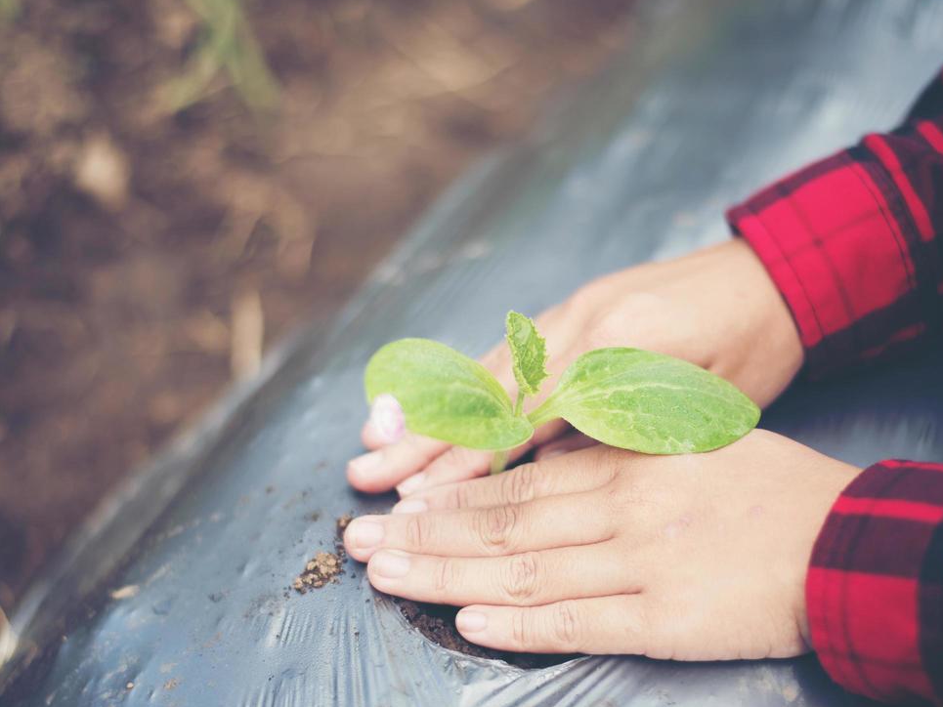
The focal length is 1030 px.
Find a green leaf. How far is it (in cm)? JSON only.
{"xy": [647, 402], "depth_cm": 37.2}
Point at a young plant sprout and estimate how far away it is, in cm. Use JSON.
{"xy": [579, 396], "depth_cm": 37.7}
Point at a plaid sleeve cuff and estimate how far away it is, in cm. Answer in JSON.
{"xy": [890, 576], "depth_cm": 33.6}
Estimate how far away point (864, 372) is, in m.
0.458
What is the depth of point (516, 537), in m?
0.389
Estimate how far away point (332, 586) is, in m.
0.409
